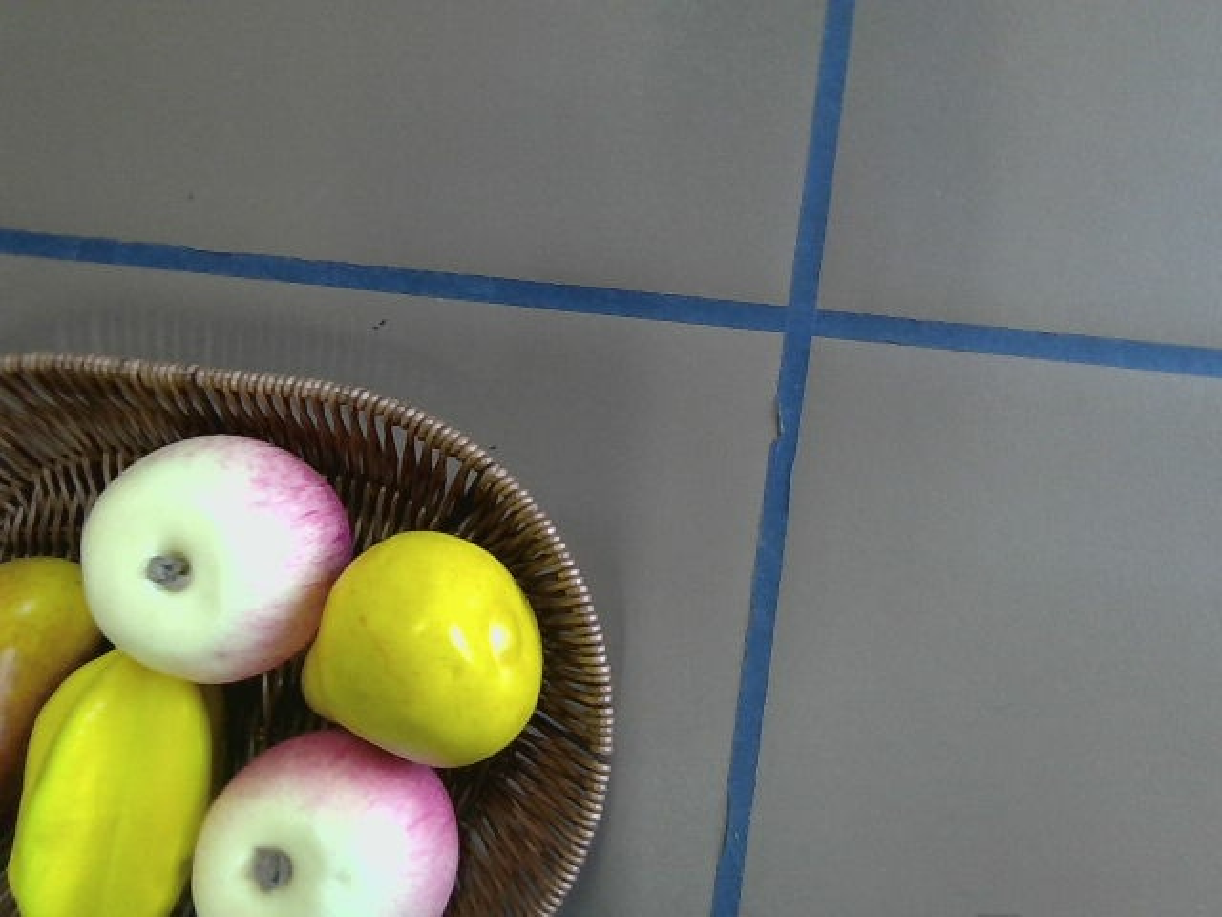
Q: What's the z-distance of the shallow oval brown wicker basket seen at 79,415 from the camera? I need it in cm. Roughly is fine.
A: 32 cm.
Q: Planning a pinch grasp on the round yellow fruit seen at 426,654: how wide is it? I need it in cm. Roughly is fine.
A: 7 cm.
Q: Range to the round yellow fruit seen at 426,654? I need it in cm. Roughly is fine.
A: 25 cm.
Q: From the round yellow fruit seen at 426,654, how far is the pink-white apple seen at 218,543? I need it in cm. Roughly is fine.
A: 7 cm.
